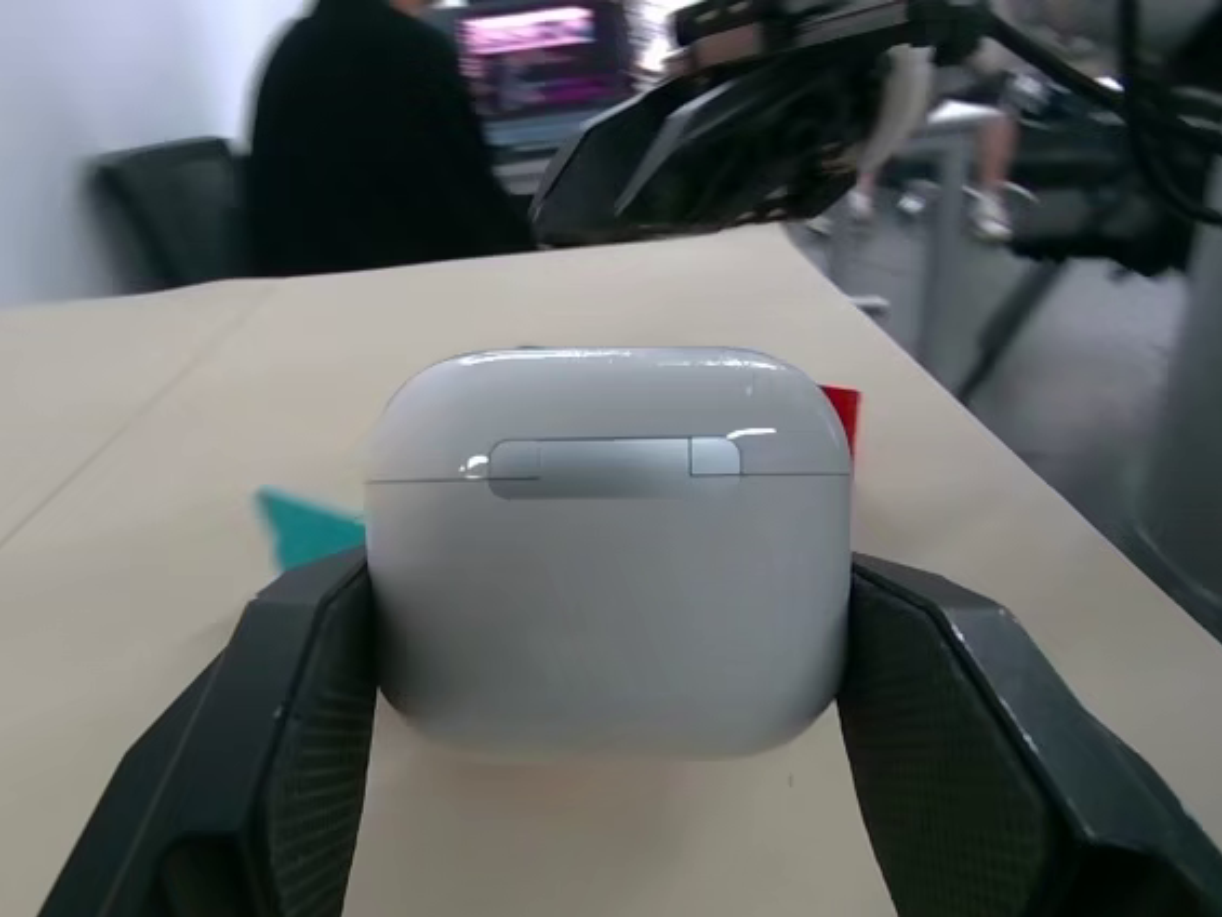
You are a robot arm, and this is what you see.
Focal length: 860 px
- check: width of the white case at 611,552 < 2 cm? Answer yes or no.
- No.
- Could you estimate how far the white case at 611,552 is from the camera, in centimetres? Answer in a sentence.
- The white case at 611,552 appears at a camera distance of 8.5 cm.
